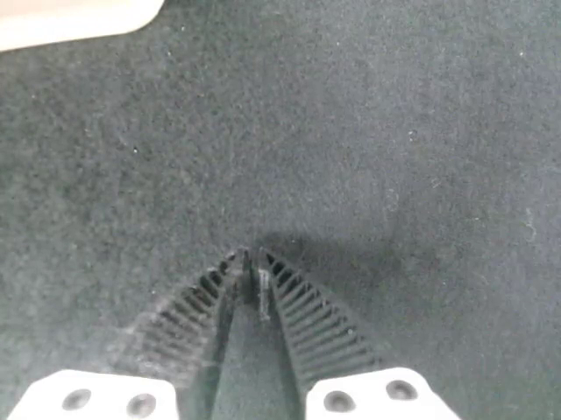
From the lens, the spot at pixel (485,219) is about 14.1 cm away.
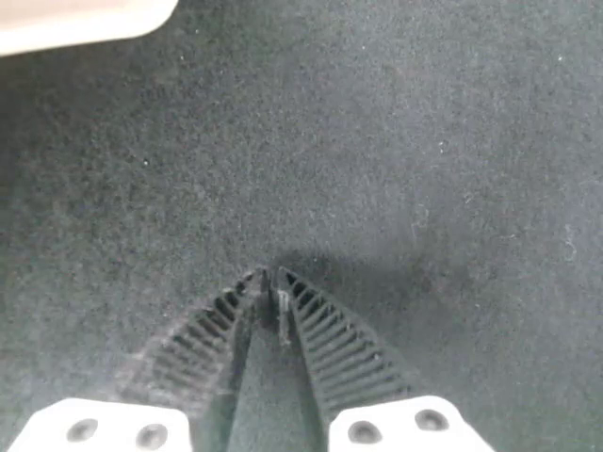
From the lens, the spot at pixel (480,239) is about 14.2 cm away.
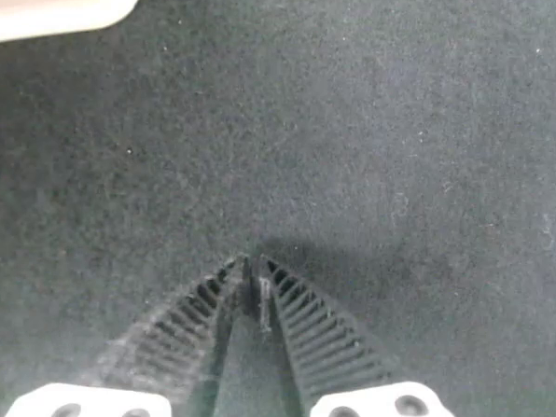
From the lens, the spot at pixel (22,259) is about 12.8 cm away.
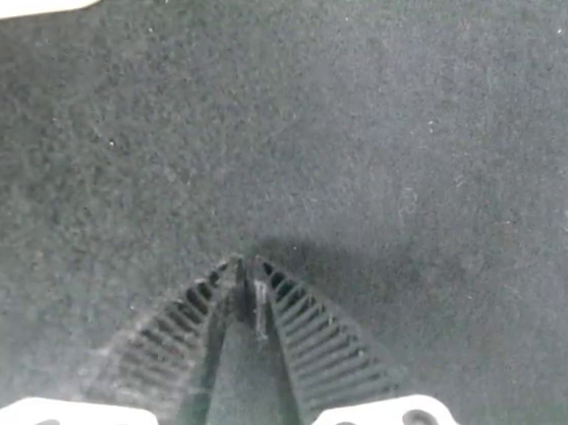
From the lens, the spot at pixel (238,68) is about 13.2 cm away.
